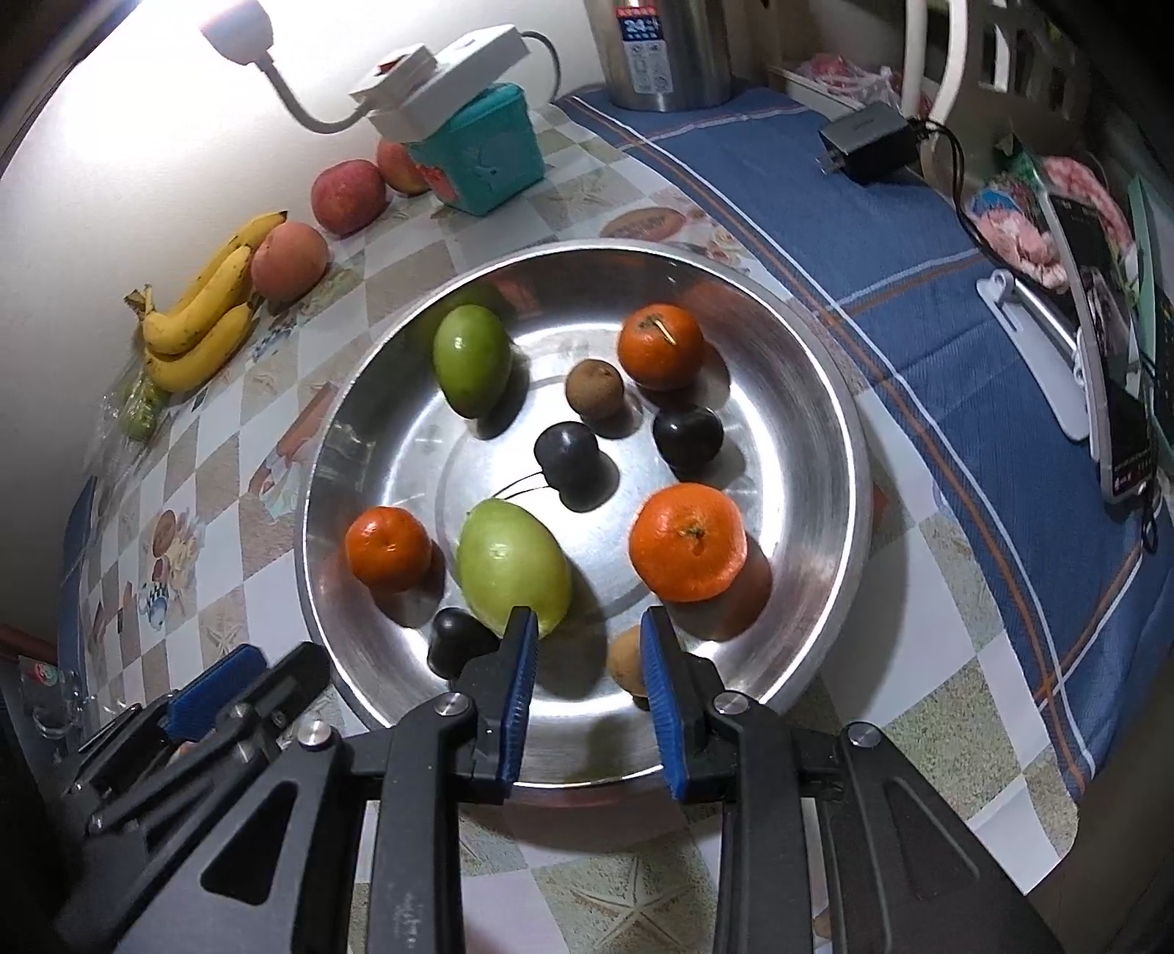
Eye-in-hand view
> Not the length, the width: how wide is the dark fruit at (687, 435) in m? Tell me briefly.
Around 0.03 m, I'd say.
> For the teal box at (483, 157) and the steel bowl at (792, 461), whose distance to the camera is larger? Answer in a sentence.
The teal box is the more distant one.
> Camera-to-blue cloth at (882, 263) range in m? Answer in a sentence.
The camera is 0.19 m from the blue cloth at (882, 263).
